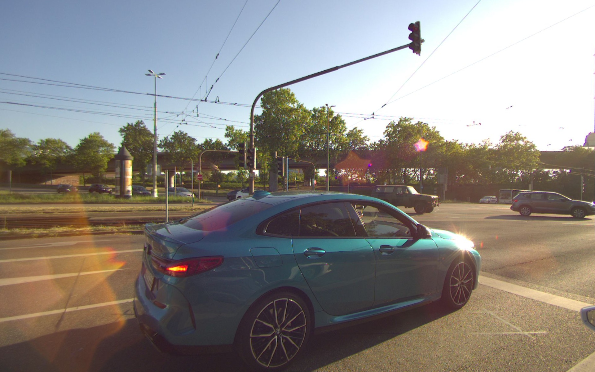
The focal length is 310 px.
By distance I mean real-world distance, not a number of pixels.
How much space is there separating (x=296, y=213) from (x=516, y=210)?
2353 cm

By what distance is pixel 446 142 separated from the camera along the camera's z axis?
229ft

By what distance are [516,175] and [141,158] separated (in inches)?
3561

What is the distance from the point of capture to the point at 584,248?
26.0 ft

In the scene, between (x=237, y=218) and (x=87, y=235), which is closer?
(x=237, y=218)

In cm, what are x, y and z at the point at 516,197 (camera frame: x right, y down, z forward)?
(1474, 59, 2079)

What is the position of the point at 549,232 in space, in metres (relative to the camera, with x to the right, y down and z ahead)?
(9.01, 1.52, 11.02)

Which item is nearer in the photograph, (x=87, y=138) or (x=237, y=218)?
(x=237, y=218)

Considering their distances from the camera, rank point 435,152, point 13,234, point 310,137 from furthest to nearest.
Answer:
point 435,152 > point 310,137 > point 13,234

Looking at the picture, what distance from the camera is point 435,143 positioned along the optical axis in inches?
2714

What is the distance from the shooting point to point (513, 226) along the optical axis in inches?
499

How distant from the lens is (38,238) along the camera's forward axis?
27.5ft

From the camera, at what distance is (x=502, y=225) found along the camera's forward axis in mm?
12974

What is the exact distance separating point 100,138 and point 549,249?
8840 centimetres

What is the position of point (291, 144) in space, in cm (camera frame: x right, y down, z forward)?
(-164, -815, 5873)

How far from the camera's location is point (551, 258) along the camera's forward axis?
677cm

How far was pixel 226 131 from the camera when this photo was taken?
5408cm

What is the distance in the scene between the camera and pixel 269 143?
49.2 m

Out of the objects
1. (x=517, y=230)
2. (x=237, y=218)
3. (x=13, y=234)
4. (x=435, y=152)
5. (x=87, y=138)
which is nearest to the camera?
(x=237, y=218)

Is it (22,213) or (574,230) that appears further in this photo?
(22,213)

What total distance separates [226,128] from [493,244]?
162 feet

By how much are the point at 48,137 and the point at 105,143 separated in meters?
15.8

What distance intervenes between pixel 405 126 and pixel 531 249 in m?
65.1
